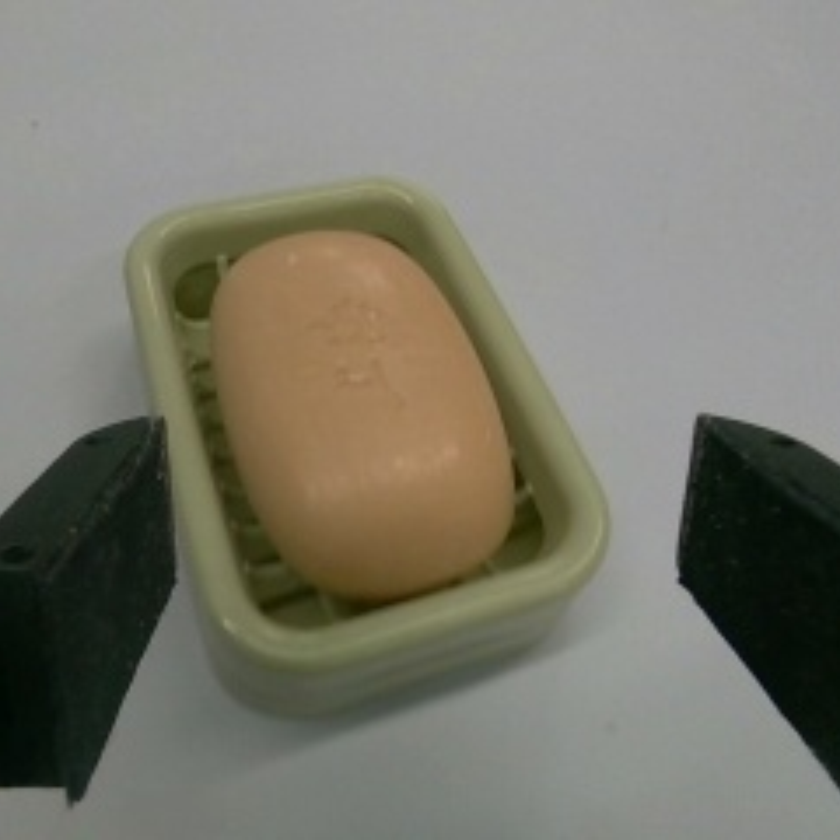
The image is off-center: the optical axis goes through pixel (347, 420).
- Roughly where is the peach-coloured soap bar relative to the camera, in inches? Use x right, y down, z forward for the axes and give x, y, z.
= (0.1, -0.2, 5.8)
